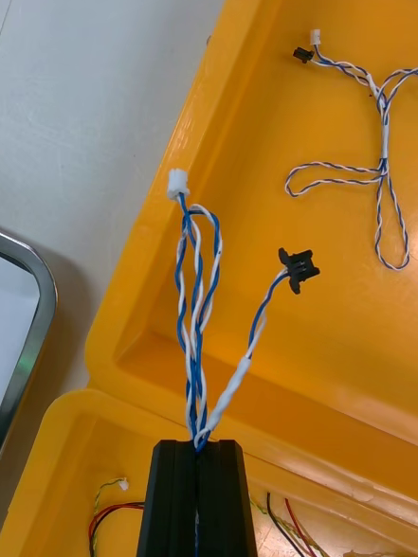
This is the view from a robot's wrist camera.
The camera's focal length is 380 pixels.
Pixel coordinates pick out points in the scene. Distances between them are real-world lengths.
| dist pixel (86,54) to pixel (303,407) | 0.274 meters |
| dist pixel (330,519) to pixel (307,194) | 0.237 meters |
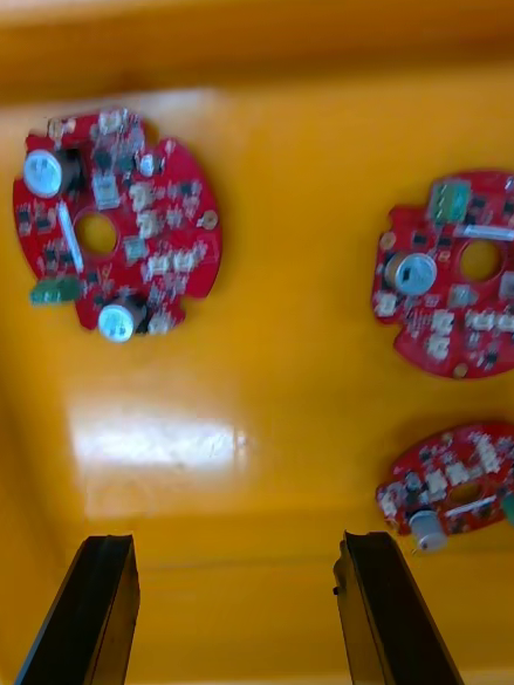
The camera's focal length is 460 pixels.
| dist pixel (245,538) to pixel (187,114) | 0.228 meters |
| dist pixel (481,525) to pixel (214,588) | 0.160 meters |
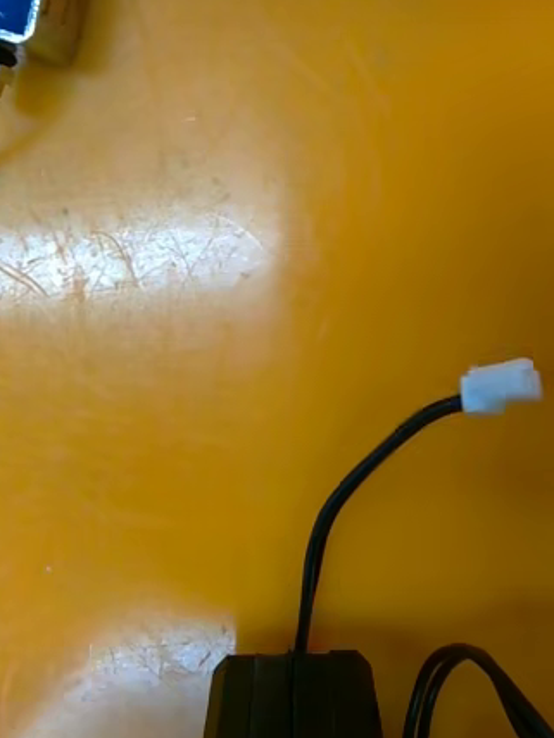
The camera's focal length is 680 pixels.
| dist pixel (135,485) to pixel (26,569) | 0.023 meters |
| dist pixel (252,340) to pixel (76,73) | 0.045 meters |
